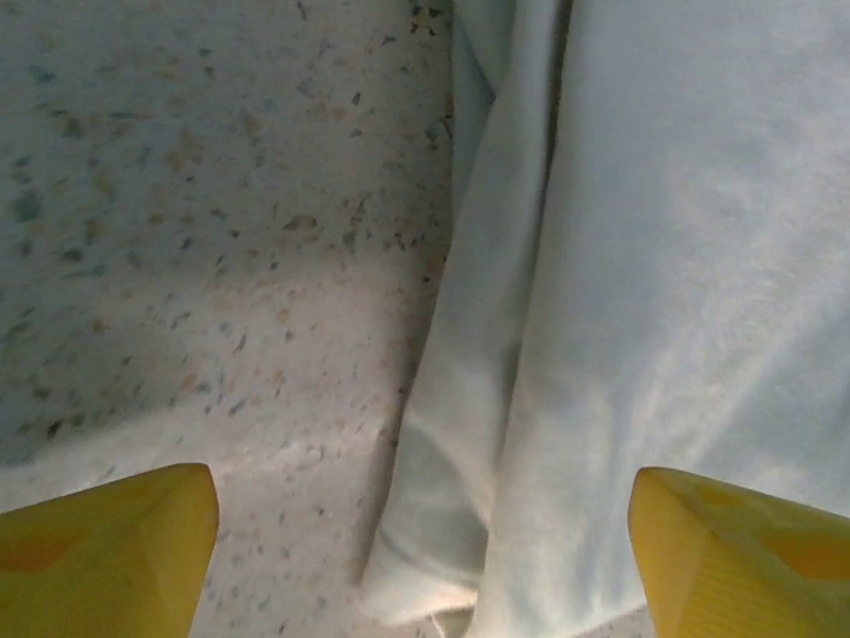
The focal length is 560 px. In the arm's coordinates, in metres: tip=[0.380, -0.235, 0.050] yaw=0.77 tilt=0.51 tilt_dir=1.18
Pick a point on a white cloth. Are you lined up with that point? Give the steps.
White cloth: pixel (678, 319)
Going straight down, the gripper lands at: (349, 407)
Error right in the image ≈ 0.065 m
Error up in the image ≈ 0.019 m
Image right, in the arm's axes = (cos(yaw), sin(yaw)) = (cos(0.77), sin(0.77)) = (0.718, 0.696)
Image up, in the arm's axes = (-sin(yaw), cos(yaw)) = (-0.696, 0.718)
Move = error right × image right + error up × image up = 0.065 × (0.718, 0.696) + 0.019 × (-0.696, 0.718) = (0.033, 0.059) m
Goal = tip + move = (0.380, -0.235) + (0.033, 0.059) = (0.413, -0.176) m
Length of the move = √(0.033² + 0.059²) = 0.068 m
Lined up (within 0.02 m)? 0.068 ≥ 0.02, so no
